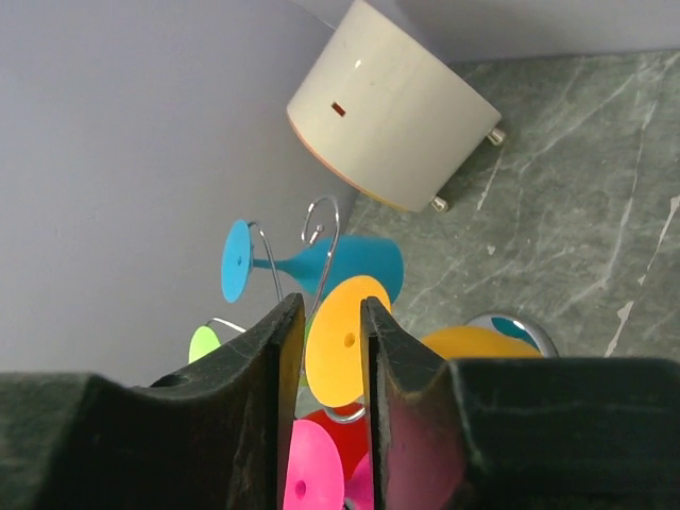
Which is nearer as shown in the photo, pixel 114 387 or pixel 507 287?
pixel 114 387

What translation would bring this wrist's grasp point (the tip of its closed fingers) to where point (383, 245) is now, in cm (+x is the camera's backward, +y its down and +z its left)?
(-28.6, -2.3, -3.9)

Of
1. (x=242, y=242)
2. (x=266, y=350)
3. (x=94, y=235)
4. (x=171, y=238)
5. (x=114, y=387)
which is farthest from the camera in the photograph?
(x=171, y=238)

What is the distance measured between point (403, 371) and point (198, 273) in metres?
0.70

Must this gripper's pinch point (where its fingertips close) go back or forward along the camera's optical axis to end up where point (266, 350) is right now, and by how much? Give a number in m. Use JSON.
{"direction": "back", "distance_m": 0.055}

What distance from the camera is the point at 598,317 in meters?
0.45

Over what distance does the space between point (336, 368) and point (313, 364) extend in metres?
0.02

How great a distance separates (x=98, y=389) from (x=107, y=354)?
759 millimetres

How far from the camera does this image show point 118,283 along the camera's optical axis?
2.143 feet

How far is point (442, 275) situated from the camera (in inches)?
24.34

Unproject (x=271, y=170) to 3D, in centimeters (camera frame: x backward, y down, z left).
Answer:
(-74.3, -14.5, 13.6)

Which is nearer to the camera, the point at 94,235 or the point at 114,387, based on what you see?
the point at 114,387

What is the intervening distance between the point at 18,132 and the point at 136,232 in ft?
0.64

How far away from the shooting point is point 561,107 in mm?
533

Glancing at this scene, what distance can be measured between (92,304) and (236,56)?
447 millimetres

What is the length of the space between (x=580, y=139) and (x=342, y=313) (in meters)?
0.42

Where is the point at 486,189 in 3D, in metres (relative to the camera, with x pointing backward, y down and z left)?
(-0.593, -0.089, -0.196)

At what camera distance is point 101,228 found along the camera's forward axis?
61.9cm

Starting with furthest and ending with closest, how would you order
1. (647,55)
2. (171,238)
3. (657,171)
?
1. (171,238)
2. (647,55)
3. (657,171)

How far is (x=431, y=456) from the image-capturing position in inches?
1.87

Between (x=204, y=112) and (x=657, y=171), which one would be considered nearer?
(x=657, y=171)

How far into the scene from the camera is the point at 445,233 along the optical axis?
0.63 m

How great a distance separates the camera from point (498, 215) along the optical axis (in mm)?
569

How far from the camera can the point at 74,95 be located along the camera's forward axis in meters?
0.56

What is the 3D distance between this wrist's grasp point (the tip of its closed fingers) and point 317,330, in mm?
110

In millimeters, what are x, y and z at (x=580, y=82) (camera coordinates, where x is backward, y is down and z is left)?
(-521, -214, -293)

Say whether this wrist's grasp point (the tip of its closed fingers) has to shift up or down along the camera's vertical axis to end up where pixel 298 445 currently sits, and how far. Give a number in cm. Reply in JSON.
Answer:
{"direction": "down", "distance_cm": 10.1}
